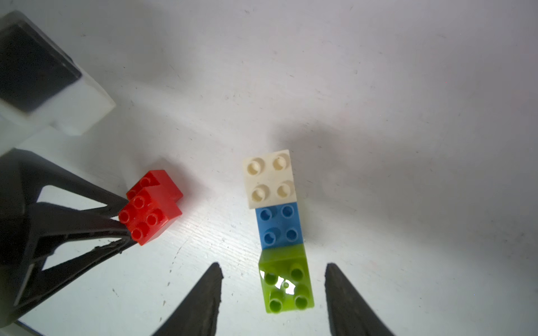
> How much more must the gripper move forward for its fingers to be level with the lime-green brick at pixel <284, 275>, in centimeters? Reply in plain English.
The forward distance from the fingertips along the gripper's axis to the lime-green brick at pixel <284, 275> is 1.5 centimeters.
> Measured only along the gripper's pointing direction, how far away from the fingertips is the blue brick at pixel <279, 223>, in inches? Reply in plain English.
For the fingertips to be even with the blue brick at pixel <279, 223>, the arm must advance 1.7 inches.
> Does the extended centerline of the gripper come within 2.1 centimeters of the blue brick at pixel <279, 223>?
yes
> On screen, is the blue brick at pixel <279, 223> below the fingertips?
No.
